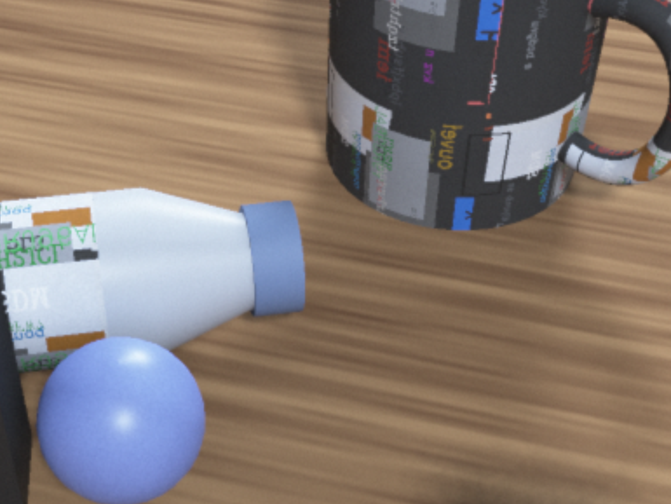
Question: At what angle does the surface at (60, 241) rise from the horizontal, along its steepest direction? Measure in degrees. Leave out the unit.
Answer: 21

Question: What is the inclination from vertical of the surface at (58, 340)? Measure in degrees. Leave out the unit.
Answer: 2

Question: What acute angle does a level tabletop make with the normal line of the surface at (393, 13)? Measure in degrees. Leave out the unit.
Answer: 0

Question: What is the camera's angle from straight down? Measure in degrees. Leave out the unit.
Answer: 48

